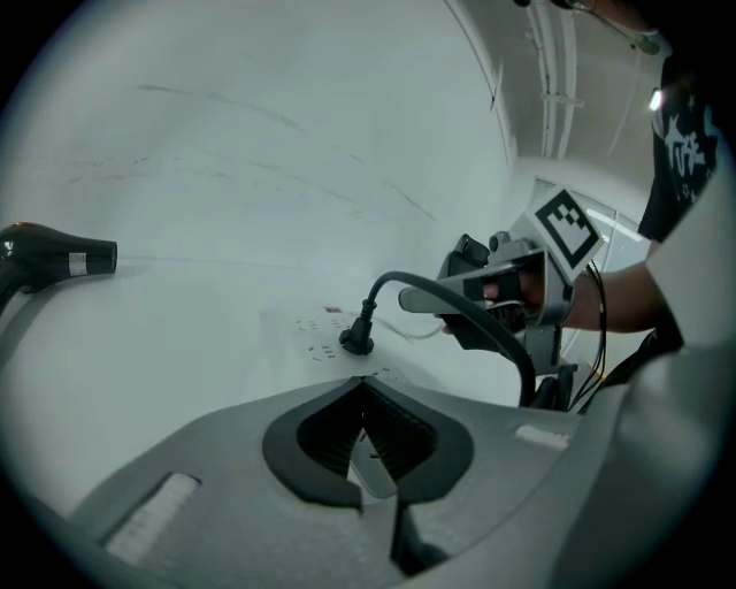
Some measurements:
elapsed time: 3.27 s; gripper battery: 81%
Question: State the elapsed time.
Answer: 3.27 s

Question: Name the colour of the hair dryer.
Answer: The hair dryer is black.

Question: In terms of distance to the camera, which is greater: pixel 317,150 or the plug at 357,338?
Answer: Pixel 317,150.

Question: Report the depth value at pixel 255,251. I need it in inches.
Answer: 13.2 inches.

Question: Pixel 375,318 is how far from the camera (inches)?
Answer: 12.4 inches.

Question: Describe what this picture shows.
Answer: A fisheye view over a gripper's jaws shows a white surface with a dark hair dryer on the left, a black plug at a white power strip in the middle, and a person holding a device with a black-and-white marker on the right.

Question: Distance of pixel 426,338 from the lens (inches)?
Answer: 12.2 inches.

